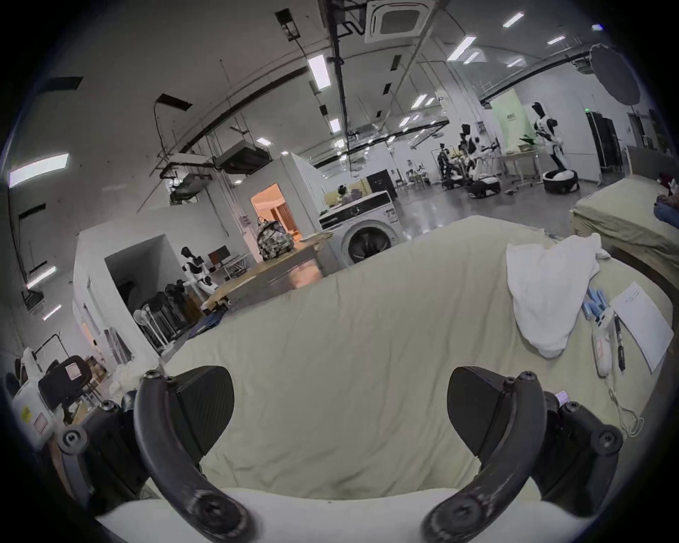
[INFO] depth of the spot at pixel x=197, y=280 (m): 3.41
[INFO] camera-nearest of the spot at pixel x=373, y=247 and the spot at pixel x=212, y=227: spot at pixel x=373, y=247
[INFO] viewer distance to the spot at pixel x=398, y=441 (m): 0.24
